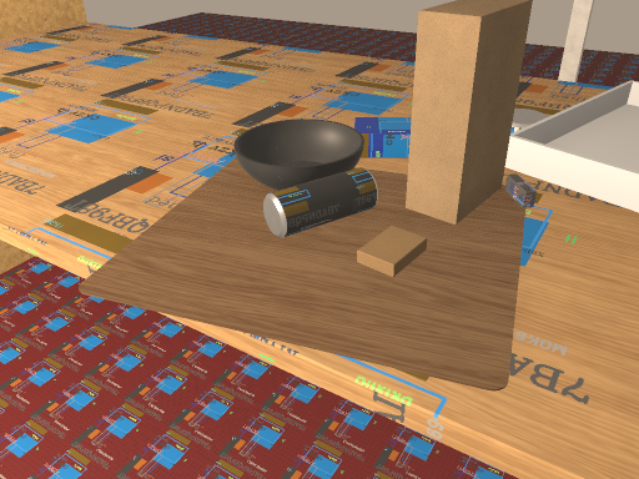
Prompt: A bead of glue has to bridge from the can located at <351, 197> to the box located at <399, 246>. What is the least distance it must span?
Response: Roughly 5 cm

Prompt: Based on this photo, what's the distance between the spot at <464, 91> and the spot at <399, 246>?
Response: Roughly 18 cm

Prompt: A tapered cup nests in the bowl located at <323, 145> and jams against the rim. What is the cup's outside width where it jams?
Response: Roughly 17 cm

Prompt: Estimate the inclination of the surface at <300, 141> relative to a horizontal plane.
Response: Roughly 53°

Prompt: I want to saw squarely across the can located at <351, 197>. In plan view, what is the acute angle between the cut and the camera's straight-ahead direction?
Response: Roughly 32°

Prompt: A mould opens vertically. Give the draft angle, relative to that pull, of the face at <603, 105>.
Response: Roughly 0°

